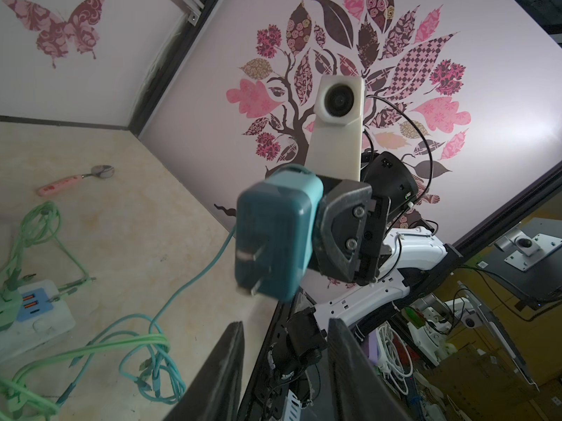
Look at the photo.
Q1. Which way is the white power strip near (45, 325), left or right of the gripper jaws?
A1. Left.

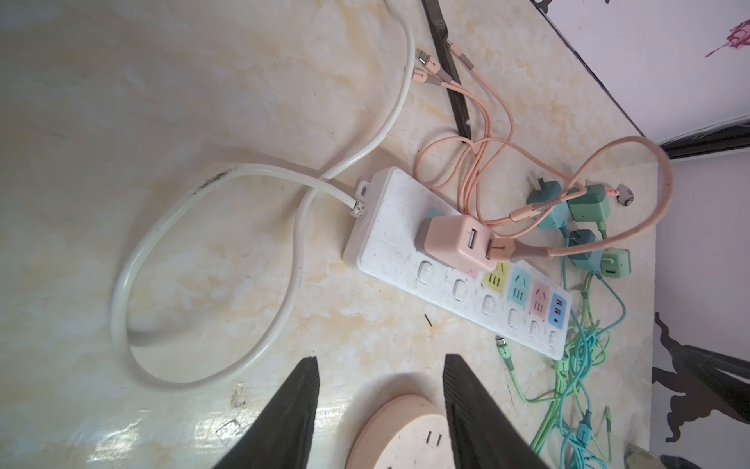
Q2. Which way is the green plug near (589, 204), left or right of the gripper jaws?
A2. Right.

